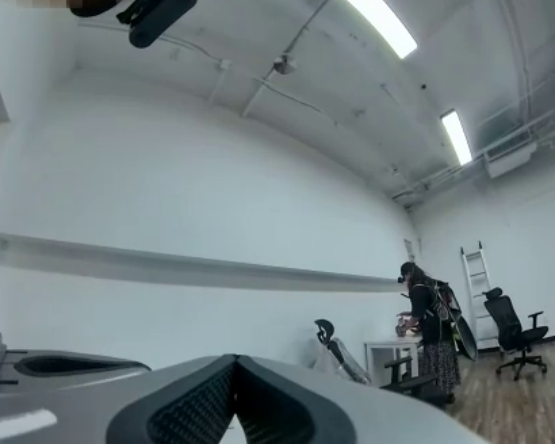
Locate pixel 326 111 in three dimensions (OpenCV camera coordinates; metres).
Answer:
(0.620, -1.345, 2.422)

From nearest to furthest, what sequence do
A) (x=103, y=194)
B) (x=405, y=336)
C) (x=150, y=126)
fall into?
(x=103, y=194) < (x=150, y=126) < (x=405, y=336)

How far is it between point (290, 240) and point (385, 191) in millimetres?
2789

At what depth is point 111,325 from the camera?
0.83 m

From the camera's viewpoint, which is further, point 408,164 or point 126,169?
point 408,164

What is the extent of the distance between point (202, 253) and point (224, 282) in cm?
30.7

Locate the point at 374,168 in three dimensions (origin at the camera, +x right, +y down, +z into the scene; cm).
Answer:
(151.2, -85.3, 314.4)

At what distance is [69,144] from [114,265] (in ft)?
2.94

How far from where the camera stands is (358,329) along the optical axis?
6.727ft

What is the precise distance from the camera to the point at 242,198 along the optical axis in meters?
1.60

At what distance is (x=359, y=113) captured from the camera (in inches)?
97.20

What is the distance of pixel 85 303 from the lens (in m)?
0.78

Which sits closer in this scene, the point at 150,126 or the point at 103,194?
the point at 103,194

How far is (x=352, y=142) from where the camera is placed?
2.69 metres

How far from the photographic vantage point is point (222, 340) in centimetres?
118.3

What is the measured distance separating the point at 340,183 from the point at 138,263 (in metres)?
2.48

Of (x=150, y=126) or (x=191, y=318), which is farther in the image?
(x=150, y=126)

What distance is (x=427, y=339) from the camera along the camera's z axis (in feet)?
5.25

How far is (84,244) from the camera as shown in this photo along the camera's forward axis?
80.1cm

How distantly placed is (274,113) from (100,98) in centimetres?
167.6

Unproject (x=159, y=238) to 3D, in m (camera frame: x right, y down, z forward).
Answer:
(-0.691, 0.084, 1.071)

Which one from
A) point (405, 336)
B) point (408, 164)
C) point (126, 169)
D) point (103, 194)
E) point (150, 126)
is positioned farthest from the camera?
point (408, 164)

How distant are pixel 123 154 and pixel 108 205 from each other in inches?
15.82
